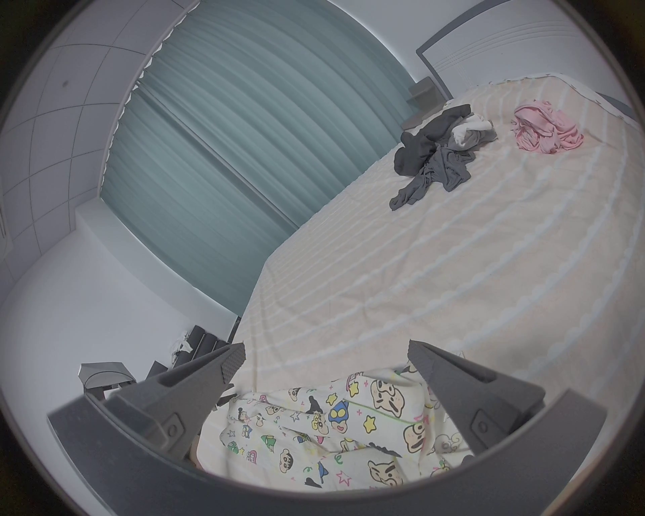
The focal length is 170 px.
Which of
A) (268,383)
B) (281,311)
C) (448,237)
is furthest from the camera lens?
(281,311)

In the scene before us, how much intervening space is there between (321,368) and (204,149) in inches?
72.21

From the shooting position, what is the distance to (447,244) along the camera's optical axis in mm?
301

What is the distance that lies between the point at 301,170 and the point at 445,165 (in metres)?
1.213

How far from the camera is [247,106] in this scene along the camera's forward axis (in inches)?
41.62

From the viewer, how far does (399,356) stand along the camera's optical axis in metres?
0.239

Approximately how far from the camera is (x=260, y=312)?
80.1 cm

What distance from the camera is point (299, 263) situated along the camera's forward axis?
85.7 centimetres

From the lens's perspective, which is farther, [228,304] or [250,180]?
[228,304]

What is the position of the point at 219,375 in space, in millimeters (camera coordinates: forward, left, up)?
(63, 47, -54)

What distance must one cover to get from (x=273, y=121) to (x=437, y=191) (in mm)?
1367

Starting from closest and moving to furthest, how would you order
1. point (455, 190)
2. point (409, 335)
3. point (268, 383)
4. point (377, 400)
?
point (377, 400) < point (409, 335) < point (455, 190) < point (268, 383)

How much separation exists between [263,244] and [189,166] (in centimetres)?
108.7

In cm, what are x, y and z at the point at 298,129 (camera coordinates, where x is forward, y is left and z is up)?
(119.2, 18.9, 102.9)

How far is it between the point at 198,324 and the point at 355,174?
2.476 metres

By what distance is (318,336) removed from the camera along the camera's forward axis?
0.408 meters

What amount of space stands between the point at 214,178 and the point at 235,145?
14.75 inches

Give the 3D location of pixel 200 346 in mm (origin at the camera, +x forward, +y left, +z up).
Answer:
(1710, 1482, -1069)

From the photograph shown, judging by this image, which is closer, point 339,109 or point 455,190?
point 455,190

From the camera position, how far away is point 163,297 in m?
1.650

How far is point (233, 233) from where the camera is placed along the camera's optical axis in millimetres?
1696

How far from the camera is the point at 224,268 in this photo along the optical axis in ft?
6.412

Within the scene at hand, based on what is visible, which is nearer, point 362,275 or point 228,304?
point 362,275
